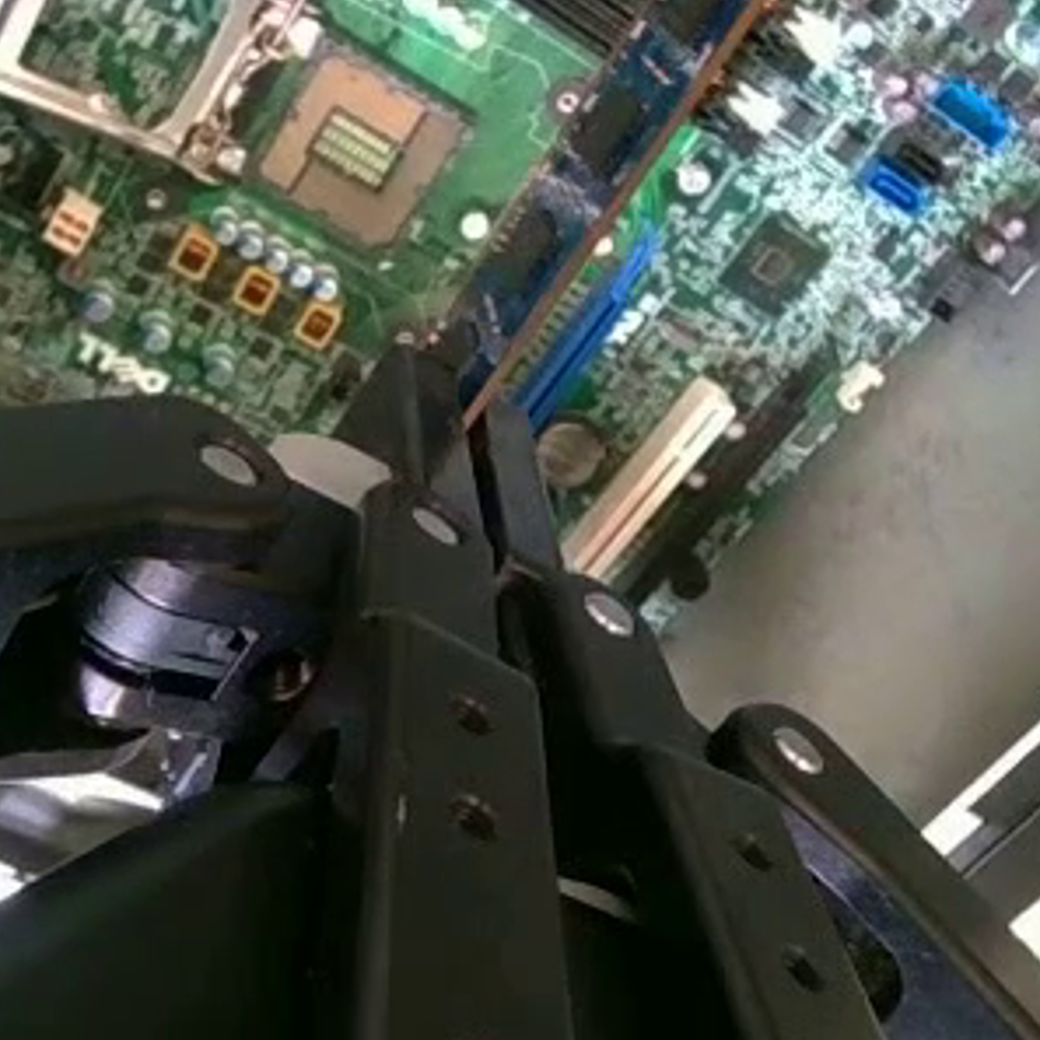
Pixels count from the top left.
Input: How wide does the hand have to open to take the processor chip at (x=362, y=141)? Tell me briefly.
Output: Somewhere near 3.9cm.
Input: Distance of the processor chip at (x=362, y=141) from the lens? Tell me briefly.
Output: Looks like 34.4cm.
